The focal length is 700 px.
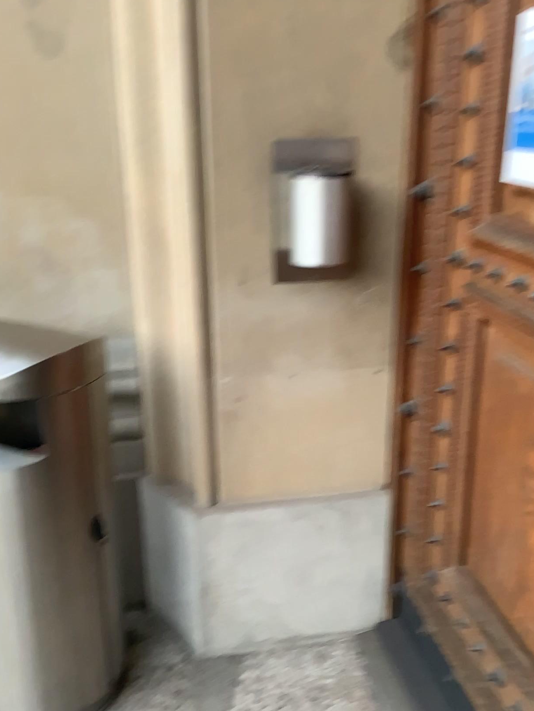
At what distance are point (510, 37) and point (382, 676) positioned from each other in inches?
65.0

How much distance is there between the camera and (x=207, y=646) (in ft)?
6.82

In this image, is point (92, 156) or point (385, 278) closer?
point (385, 278)

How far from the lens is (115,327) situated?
7.01ft

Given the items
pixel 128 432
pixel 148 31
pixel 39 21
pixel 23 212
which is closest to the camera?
pixel 148 31

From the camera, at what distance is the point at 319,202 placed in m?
1.59

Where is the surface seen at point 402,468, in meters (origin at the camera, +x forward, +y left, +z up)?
(1.95, -0.38, -0.32)

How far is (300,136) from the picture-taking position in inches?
66.8

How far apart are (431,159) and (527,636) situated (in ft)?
3.42

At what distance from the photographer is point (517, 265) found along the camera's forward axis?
1.28 m

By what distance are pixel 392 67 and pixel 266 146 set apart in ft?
1.16

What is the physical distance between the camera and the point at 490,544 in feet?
4.94

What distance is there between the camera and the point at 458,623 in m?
1.62

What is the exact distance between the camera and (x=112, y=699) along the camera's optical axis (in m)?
1.92

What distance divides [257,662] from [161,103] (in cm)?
158

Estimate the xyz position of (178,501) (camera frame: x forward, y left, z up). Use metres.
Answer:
(2.04, 0.26, -0.43)

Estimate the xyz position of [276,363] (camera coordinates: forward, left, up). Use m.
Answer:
(1.87, -0.03, -0.02)

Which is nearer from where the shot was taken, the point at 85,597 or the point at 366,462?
the point at 85,597

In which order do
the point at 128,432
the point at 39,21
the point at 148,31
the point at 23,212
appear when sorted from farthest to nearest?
the point at 128,432, the point at 23,212, the point at 39,21, the point at 148,31

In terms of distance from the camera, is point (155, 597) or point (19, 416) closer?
point (19, 416)

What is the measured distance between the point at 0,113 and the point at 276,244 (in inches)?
33.5

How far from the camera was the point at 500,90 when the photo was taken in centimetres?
133

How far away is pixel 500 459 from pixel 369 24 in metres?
1.04
